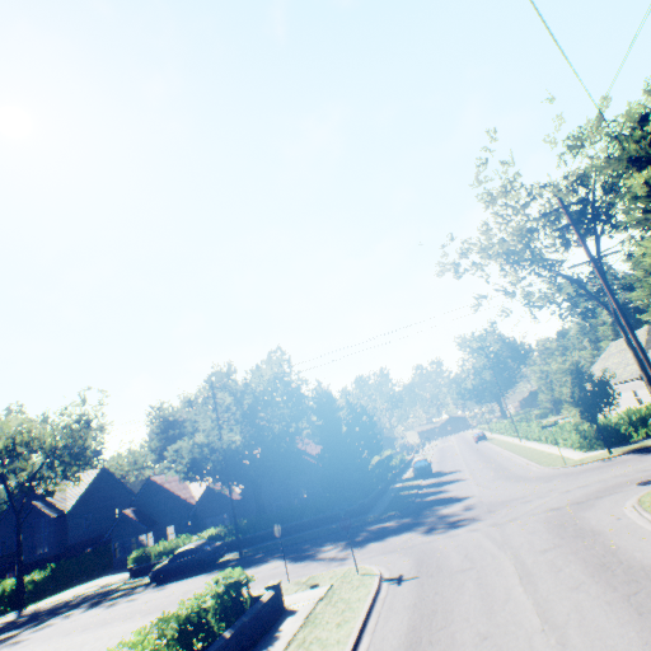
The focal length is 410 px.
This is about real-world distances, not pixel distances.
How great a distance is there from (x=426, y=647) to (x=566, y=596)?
3.44 meters

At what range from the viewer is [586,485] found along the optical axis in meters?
18.7

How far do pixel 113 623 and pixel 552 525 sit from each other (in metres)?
20.4

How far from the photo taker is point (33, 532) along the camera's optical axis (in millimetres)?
47059

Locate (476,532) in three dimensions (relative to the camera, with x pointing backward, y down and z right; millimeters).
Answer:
(-16802, 8427, 6222)

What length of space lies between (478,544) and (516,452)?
26.7 metres

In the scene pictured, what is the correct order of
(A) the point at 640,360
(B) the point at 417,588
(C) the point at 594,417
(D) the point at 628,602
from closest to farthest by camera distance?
(D) the point at 628,602
(B) the point at 417,588
(C) the point at 594,417
(A) the point at 640,360

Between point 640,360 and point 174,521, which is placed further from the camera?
point 174,521

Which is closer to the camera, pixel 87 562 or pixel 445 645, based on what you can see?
pixel 445 645

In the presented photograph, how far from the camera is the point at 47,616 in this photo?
2862 cm

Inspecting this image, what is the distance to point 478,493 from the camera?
24.5 metres

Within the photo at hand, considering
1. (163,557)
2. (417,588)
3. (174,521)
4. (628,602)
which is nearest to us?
(628,602)

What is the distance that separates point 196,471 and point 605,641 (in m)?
30.0

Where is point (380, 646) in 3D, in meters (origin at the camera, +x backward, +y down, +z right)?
(-10.06, 7.64, 1.36)

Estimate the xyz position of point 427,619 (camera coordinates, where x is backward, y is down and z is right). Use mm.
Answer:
(-10604, 7453, 2640)

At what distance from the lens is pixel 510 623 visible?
29.9ft

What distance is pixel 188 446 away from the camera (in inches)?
1281

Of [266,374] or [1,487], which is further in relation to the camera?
[1,487]

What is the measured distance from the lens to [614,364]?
4293cm

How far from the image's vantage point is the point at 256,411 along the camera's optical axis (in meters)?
33.3

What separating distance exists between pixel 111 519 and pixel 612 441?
5484 centimetres

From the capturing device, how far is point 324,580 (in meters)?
16.5

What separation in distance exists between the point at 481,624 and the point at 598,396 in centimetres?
1938
